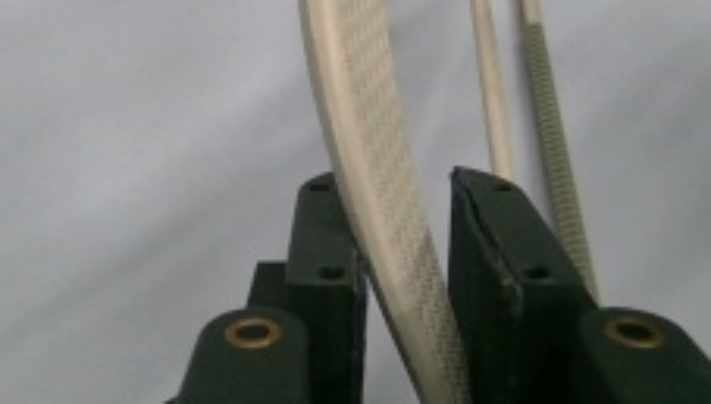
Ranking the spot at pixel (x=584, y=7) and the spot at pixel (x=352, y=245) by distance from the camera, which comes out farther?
The spot at pixel (x=584, y=7)

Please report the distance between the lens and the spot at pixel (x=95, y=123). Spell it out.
Fifteen centimetres

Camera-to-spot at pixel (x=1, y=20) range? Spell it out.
Sixteen centimetres

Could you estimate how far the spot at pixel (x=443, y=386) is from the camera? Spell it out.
Eight centimetres

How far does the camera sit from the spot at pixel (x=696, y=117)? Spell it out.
Twenty-three centimetres

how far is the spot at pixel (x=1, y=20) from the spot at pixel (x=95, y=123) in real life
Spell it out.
Four centimetres

